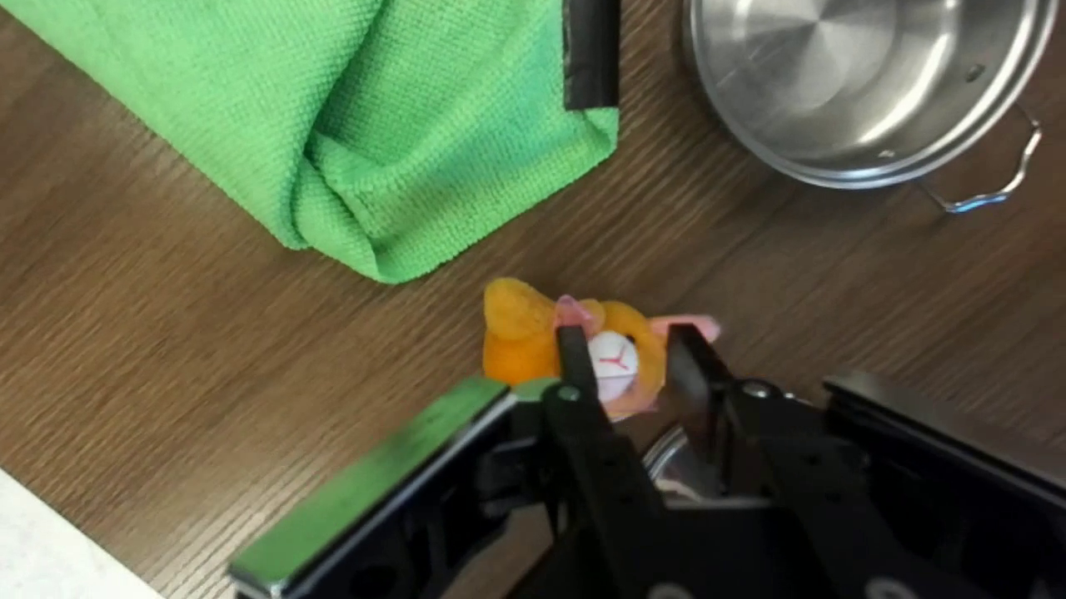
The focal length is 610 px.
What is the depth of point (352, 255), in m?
0.181
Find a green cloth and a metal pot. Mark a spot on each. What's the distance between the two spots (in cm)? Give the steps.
Green cloth: at (364, 113), depth ~ 18.6 cm
Metal pot: at (860, 86), depth ~ 18.8 cm
Difference in the image plane ~ 15.2 cm
Depth difference = 18.8 - 18.6 = 0.2 cm
Distance = sqrt(difference in the image plane**2 + depth difference**2) = sqrt(15.2**2 + 0.2**2) = 15.2 cm
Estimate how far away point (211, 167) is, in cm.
17.2
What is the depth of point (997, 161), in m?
0.197
